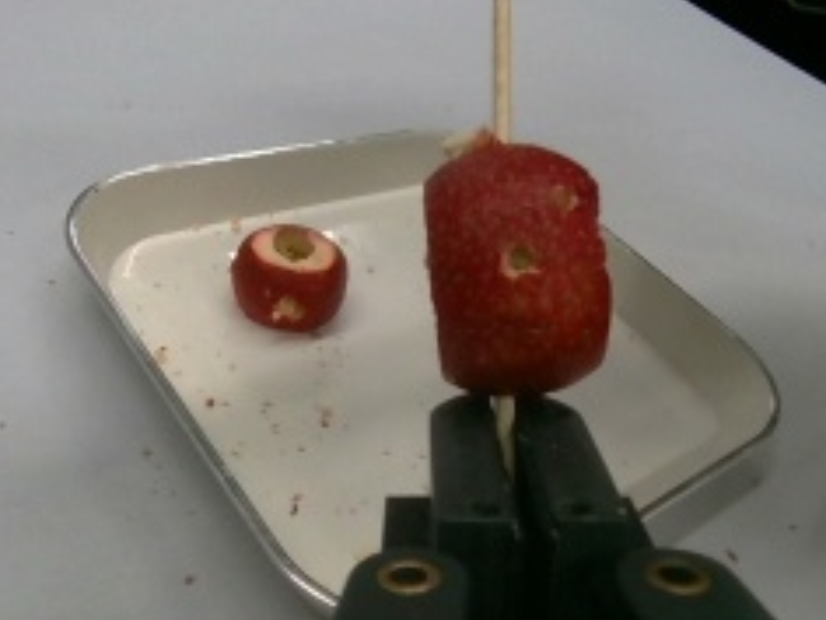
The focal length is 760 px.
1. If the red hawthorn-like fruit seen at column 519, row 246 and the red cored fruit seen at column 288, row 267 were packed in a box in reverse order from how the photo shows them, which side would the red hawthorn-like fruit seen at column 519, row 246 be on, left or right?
Left.
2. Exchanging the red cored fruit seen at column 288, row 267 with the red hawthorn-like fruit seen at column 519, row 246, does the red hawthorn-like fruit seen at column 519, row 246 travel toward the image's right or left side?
Left.
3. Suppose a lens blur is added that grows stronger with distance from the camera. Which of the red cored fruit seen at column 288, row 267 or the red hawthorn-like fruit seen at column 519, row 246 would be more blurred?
The red cored fruit.
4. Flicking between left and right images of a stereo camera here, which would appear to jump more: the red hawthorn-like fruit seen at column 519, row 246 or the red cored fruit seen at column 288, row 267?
The red hawthorn-like fruit.
